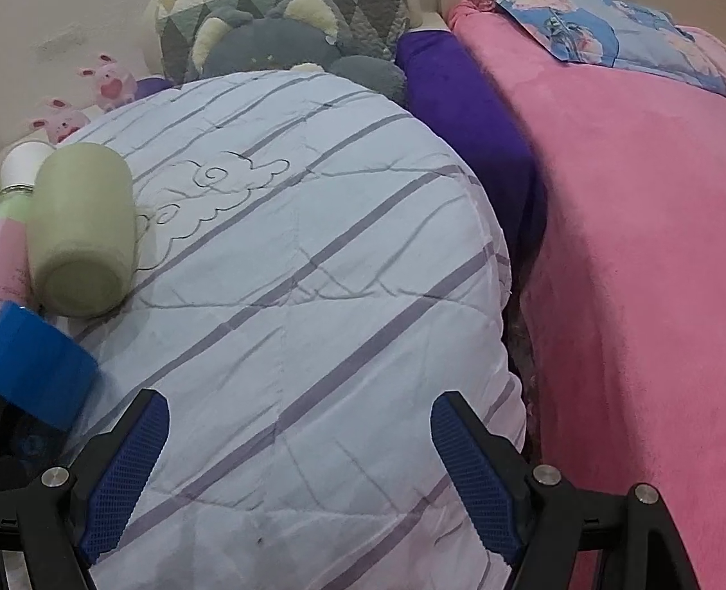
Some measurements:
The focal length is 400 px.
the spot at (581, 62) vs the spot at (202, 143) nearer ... the spot at (202, 143)
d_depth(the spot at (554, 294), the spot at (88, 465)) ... 43.7 centimeters
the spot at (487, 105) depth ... 55.5 centimeters
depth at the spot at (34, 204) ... 18.2 centimeters
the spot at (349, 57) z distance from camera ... 76.3 centimeters
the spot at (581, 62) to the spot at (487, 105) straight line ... 35.5 centimeters
